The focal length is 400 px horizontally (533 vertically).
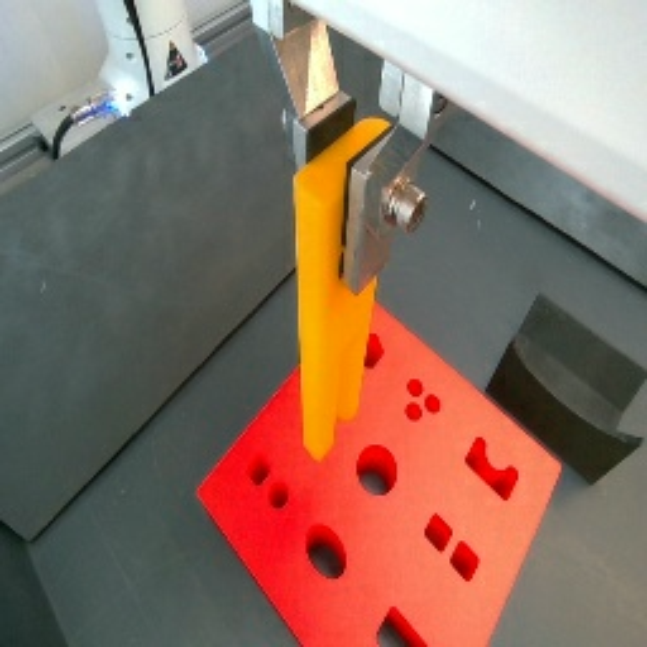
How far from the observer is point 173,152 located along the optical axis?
1.380 ft

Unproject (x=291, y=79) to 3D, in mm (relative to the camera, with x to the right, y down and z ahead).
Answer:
(-7, -57, 121)

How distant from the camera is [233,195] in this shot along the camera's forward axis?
45.9 cm

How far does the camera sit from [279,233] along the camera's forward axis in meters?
0.494

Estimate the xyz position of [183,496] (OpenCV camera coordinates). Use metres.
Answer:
(-0.132, 0.127, 0.391)

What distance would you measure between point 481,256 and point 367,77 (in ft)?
0.802

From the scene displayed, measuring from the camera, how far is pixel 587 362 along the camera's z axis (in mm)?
428

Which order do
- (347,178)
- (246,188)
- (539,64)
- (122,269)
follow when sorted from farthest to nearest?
(246,188) → (122,269) → (347,178) → (539,64)

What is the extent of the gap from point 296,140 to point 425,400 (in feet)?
0.961

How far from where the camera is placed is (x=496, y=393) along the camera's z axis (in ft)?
1.391

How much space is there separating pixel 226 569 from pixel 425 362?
0.787ft

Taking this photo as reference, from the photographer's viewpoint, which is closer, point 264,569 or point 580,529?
point 264,569

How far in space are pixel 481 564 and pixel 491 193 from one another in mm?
413

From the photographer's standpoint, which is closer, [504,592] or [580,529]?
[504,592]

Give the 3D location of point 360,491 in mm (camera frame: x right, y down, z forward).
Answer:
(38, 107, 340)

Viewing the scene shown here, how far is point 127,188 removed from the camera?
39.7 centimetres

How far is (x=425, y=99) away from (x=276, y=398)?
1.007 feet

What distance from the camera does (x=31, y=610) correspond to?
0.331m

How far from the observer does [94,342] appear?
389mm

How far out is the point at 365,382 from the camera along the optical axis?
387mm

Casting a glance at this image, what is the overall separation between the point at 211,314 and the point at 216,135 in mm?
152

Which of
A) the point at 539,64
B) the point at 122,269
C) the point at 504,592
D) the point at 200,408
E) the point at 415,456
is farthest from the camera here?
the point at 200,408

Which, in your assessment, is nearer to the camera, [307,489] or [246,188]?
[307,489]
